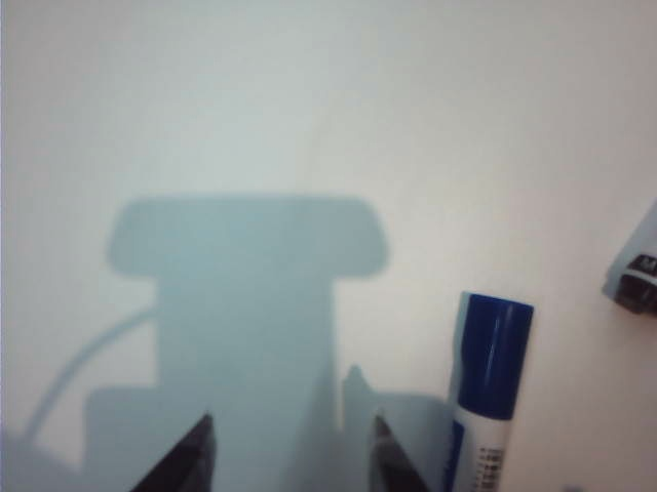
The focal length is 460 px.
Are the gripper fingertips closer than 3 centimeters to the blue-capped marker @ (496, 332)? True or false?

False

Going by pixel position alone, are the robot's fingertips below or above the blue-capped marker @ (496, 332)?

Below

